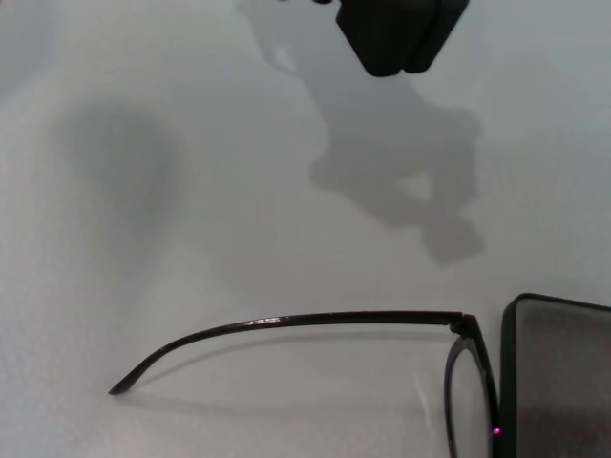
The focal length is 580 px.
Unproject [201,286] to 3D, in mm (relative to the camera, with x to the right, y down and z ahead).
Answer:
(-51, 26, 266)

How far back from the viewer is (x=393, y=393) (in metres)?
0.256

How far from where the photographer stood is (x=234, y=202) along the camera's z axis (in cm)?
28.6

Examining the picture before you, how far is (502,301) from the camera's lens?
0.925ft

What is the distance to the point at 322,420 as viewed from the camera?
0.247 meters

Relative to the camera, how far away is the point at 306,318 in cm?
26.5

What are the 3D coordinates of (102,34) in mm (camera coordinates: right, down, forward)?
(-115, -107, 320)

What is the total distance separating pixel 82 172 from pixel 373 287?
15.2cm

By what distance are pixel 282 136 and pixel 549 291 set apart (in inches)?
6.13

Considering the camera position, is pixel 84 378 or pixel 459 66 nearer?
pixel 84 378

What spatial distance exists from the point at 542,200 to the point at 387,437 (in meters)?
0.149

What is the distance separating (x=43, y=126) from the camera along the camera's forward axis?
0.291m

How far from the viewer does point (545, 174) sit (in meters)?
0.313

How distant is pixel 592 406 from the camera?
0.253m

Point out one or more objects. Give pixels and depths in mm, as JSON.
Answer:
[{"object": "case", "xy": [558, 373], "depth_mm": 258}]

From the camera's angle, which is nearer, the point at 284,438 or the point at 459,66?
the point at 284,438
